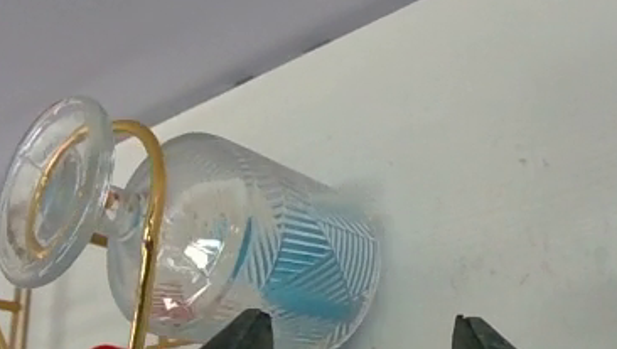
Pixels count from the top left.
<question>Checking: how far is the spot at (506, 112) from my camera right now? Reply in plain English.</question>
<answer>In camera coordinates, the spot at (506, 112) has a depth of 52.5 centimeters.</answer>
<question>dist the spot at (547, 145) to the spot at (464, 280)? Reply in plain English.</question>
<answer>The real-world distance between the spot at (547, 145) and the spot at (464, 280) is approximately 10.9 centimeters.</answer>
<question>Taking the spot at (464, 280) as the reference, how far behind it is the spot at (199, 118) in depth? Reply in plain English.</question>
<answer>The depth gap between the spot at (464, 280) and the farther spot at (199, 118) is 24.4 centimeters.</answer>
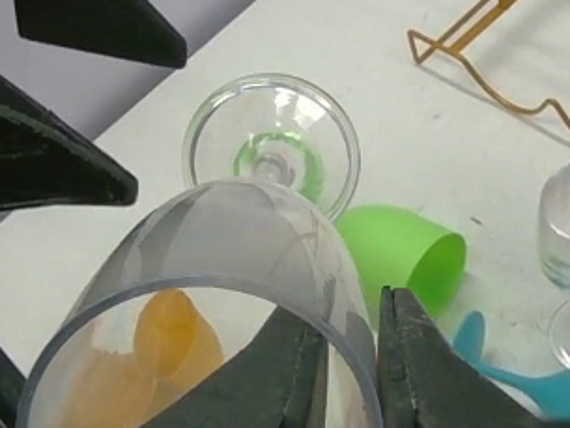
<question>Checking: how far is the spot at (522, 365) from my camera right now? Reply in plain English.</question>
<answer>In camera coordinates, the spot at (522, 365) has a depth of 58.9 centimeters.</answer>
<question>dist the spot at (189, 66) to the spot at (492, 131)? Reply in plain English.</question>
<answer>The real-world distance between the spot at (189, 66) and the spot at (492, 131) is approximately 35.1 centimeters.</answer>
<question>Taking the spot at (453, 180) as the reference, how far behind it is the spot at (189, 66) in depth? Reply in plain English.</question>
<answer>The depth gap between the spot at (453, 180) and the farther spot at (189, 66) is 19.5 centimeters.</answer>
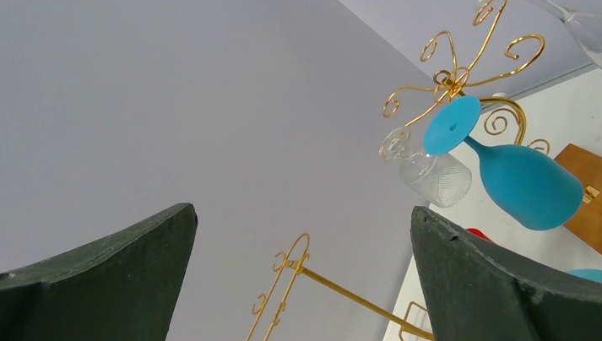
<question>Checking: how far is the spot at (51, 194) from my camera right now? Reply in plain English.</question>
<answer>In camera coordinates, the spot at (51, 194) has a depth of 60.1 centimeters.</answer>
<question>dist the spot at (316, 70) to the spot at (385, 272)? Reply in plain English.</question>
<answer>The real-world distance between the spot at (316, 70) and the spot at (385, 272) is approximately 50.0 centimeters.</answer>
<question>Taking the spot at (83, 215) as the reference, how far behind it is the spot at (316, 70) in depth? Reply in plain English.</question>
<answer>The depth gap between the spot at (83, 215) and the farther spot at (316, 70) is 25.3 centimeters.</answer>
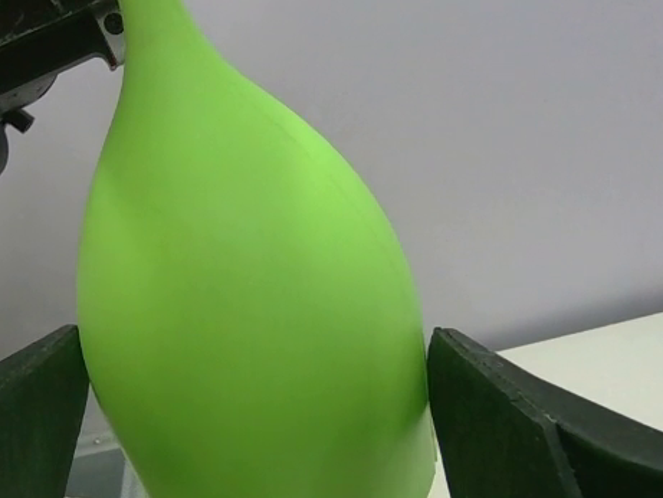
<question>Checking: how far is the spot at (387, 438) from my camera right now? Reply in plain English.</question>
<answer>In camera coordinates, the spot at (387, 438) has a depth of 12.6 centimeters.</answer>
<question>dist the spot at (646, 494) to the spot at (138, 300)? Reply in plain English.</question>
<answer>The real-world distance between the spot at (646, 494) and the spot at (138, 300) is approximately 8.0 centimeters.</answer>
<question>Taking the spot at (197, 390) as the reference, how far behind it is the spot at (435, 91) in depth? Reply in plain English.</question>
<answer>The depth gap between the spot at (197, 390) and the farther spot at (435, 91) is 50.2 centimeters.</answer>
